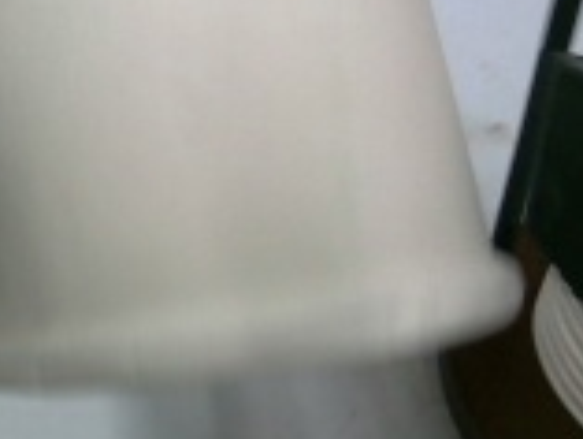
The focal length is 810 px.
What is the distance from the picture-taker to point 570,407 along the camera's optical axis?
0.209 meters

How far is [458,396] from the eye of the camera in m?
0.213

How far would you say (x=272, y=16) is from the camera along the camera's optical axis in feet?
0.266

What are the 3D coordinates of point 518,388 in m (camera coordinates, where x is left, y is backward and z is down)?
(-0.054, -0.214, 0.041)

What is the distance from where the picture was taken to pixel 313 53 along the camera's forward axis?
8.3cm

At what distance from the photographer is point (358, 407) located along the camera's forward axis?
0.220 m

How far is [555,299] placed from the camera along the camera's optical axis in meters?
0.210

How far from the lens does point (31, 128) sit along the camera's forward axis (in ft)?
0.296

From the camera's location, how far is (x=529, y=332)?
0.225 m

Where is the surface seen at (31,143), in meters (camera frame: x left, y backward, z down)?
(0.030, -0.090, -0.009)

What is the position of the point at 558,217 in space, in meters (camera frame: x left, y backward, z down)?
(-0.032, -0.106, -0.001)

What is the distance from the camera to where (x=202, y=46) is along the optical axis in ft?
0.262
